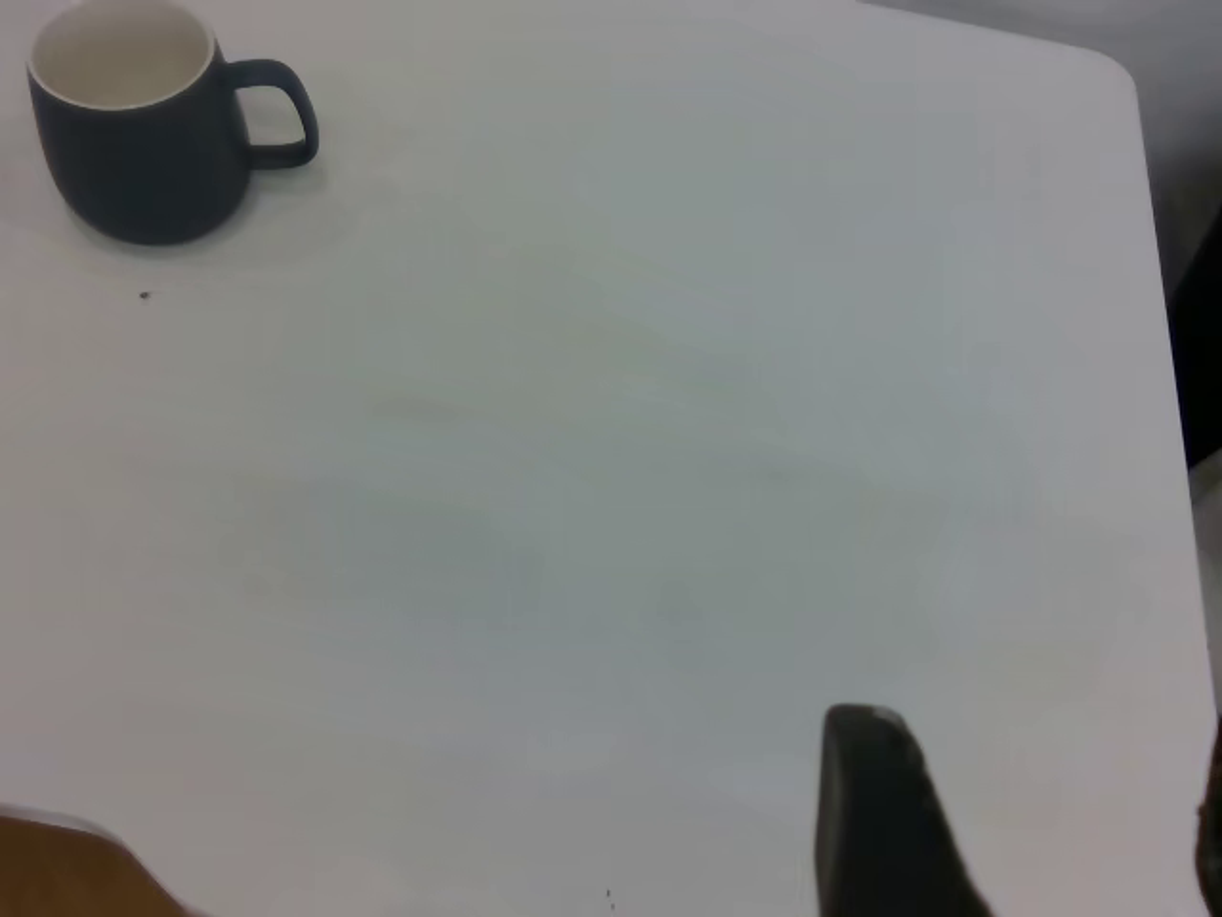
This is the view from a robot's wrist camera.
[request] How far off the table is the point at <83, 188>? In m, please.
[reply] 0.032
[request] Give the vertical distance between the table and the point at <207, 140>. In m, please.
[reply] 0.055
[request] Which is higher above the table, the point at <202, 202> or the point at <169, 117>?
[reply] point at <169, 117>
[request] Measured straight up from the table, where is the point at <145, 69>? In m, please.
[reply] 0.073
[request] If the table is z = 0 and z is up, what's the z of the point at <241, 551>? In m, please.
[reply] 0.000
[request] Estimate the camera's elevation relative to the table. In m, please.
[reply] 0.454
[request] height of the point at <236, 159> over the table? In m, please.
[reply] 0.030
